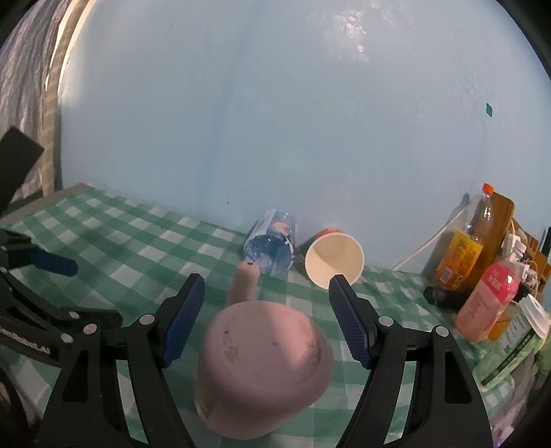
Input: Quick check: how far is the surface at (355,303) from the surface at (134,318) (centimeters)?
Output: approximately 19 cm
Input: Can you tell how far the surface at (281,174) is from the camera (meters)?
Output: approximately 0.36 m
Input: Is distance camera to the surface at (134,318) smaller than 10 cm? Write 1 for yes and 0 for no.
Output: 0
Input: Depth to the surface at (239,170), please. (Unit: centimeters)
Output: approximately 36 cm
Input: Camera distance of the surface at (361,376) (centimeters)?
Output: approximately 16 cm
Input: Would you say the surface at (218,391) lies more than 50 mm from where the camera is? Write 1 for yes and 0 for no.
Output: 1
